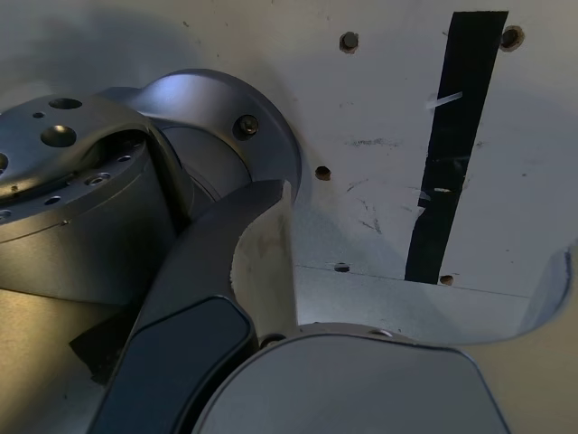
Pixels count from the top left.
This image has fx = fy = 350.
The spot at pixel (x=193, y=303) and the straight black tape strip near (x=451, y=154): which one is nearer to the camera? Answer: The spot at pixel (x=193, y=303).
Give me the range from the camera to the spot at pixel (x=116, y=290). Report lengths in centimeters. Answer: Approx. 10.0 cm.
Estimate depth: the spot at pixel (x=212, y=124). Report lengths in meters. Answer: Approx. 0.175 m.
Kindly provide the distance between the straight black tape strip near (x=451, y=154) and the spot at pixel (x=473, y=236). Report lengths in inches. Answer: Approx. 2.1 in.
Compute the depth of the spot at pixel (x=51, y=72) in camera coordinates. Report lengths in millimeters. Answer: Approx. 203 mm.
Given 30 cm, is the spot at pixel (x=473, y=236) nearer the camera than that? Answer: Yes.
